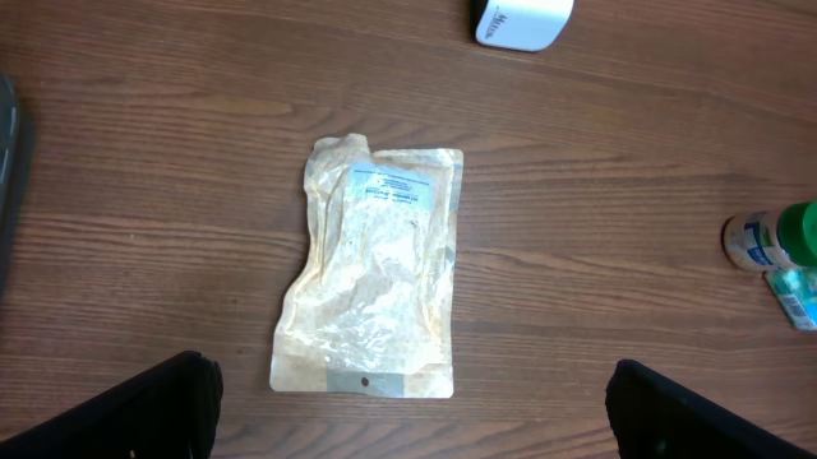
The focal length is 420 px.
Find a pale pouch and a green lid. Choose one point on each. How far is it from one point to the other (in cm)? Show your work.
Pale pouch: pixel (361, 342), depth ≈ 34.5 cm
Green lid: pixel (795, 240), depth ≈ 41.1 cm
Gap in the image plane ≈ 43.5 cm
Depth gap = 41.1 − 34.5 = 6.6 cm
Total distance = √(gap in the image plane² + depth gap²) = √(43.5² + 6.6²) = 44.0 cm
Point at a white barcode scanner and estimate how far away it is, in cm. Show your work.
Location: (520, 24)
Opposite edges: (474, 26), (563, 26)
Size in the image = 563 − 474 = 89 px
Physical size ≈ 9.1 cm
Depth = focal length × physical size / size in the image = 420 × 9.1 / 89 = 42.9 cm
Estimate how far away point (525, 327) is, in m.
0.408
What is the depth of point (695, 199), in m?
0.483
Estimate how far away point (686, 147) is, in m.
0.491
